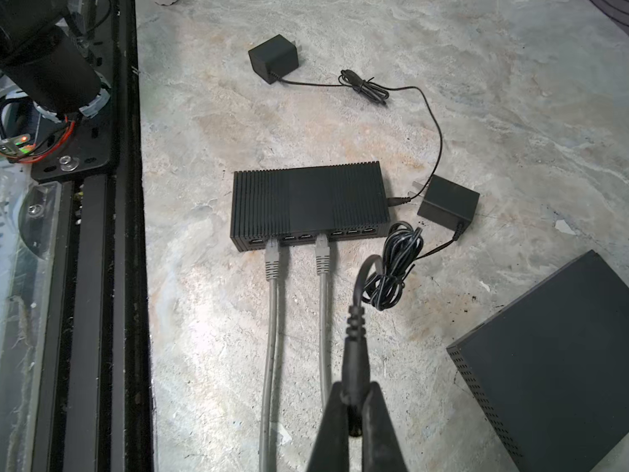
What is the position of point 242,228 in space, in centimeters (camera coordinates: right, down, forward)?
(-6.0, -0.6, 25.6)

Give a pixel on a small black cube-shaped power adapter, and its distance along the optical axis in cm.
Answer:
[449, 205], 25.0 cm

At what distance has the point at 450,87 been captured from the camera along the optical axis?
351 millimetres

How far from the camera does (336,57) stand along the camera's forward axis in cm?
38.6

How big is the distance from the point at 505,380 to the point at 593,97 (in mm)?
384

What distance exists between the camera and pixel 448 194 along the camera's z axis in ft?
0.839

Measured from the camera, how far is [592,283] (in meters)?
0.211

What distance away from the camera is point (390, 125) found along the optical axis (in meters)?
0.330

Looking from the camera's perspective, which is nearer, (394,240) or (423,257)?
(394,240)

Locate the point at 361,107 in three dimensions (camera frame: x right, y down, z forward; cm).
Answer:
(6.0, -14.8, 34.5)

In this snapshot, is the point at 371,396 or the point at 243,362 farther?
the point at 243,362

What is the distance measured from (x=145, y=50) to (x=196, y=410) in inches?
16.28

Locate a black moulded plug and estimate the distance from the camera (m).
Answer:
(353, 353), 0.082 m

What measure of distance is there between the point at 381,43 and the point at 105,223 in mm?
393

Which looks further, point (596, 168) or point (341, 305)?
point (596, 168)

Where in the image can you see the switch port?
(350, 233)

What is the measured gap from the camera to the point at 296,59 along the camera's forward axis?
0.370 metres

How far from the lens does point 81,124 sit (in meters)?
0.339

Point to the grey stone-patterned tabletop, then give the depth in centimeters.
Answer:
(508, 117), 32.5 centimeters

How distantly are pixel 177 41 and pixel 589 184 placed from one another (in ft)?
1.780

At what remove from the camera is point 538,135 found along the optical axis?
12.18 inches
